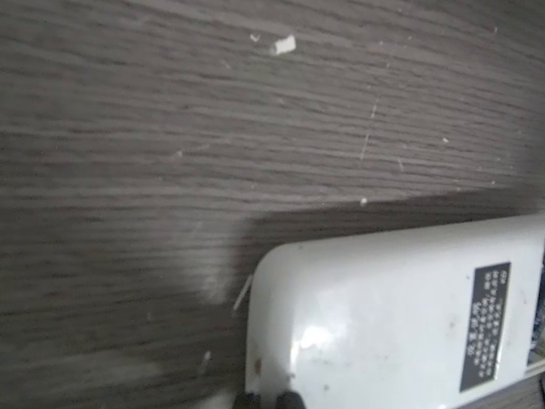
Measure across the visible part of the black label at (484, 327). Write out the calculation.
Real size ≈ 3.5 cm
Edge pixels: (478, 384), (492, 265)
Size in pixels = √((492 − 478)² + (384 − 265)²) = 120 px
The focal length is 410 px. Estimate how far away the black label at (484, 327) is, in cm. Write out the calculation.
Distance from the camera = focal length × real size / size in pixels = 410 × 3.5 / 120 = 12.0 cm
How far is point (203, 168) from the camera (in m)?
0.09
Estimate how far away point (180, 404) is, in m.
0.10
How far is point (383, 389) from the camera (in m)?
0.10
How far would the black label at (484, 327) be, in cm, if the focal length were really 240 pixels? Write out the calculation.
Distance from the camera = focal length × real size / size in pixels = 240 × 3.5 / 120 = 7.0 cm
